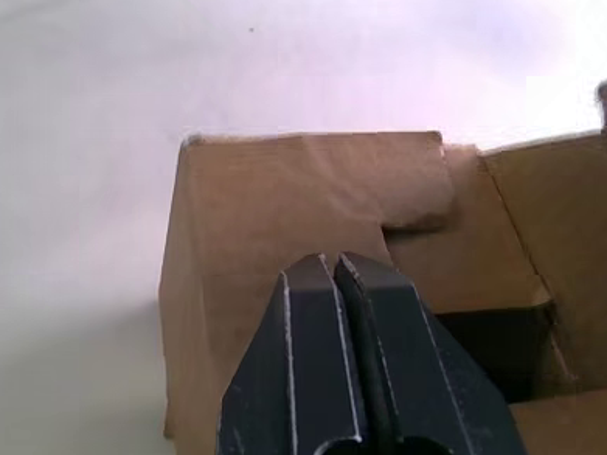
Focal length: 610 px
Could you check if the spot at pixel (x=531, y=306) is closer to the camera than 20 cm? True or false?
True.

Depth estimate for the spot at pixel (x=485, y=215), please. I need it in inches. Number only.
4.9

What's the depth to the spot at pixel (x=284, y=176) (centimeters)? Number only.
12.1

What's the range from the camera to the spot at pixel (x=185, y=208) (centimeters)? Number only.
11.4

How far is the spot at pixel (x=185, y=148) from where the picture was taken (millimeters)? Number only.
123

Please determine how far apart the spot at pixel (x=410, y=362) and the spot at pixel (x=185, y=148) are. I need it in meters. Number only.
0.072

